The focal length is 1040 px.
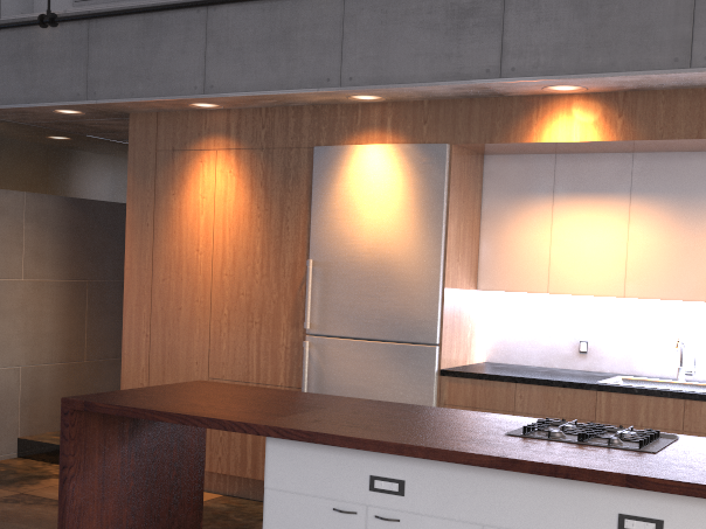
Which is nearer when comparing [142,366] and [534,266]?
[534,266]

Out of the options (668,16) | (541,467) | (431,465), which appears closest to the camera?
(541,467)

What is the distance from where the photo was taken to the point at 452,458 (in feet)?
13.2

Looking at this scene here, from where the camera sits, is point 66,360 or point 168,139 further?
point 66,360

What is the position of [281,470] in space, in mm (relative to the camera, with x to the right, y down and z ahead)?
(-317, 908, 4512)

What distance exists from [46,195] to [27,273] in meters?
0.67

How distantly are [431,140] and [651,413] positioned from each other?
212 centimetres

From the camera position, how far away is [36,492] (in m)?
7.03

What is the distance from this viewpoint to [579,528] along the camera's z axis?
12.8 ft

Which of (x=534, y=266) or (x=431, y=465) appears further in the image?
(x=534, y=266)

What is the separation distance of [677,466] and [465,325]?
2.96m

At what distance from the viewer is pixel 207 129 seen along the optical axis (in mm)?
7321

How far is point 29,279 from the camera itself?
8.30 m

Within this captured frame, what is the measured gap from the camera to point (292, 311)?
6965 mm

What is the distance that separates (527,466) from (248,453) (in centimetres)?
356

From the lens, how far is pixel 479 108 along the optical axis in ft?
20.9

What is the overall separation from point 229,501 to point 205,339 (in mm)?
1155

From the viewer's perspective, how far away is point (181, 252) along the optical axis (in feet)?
24.3

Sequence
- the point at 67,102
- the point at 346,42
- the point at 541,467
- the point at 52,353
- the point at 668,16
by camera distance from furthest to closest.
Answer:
the point at 52,353 > the point at 67,102 > the point at 346,42 > the point at 668,16 > the point at 541,467

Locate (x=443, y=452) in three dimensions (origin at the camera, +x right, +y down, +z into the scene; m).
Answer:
(0.36, 0.74, 4.03)

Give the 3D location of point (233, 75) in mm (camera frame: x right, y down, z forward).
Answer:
(-763, -1196, 6635)

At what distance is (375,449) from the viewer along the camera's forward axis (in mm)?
4166

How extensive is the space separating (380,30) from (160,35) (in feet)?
5.33
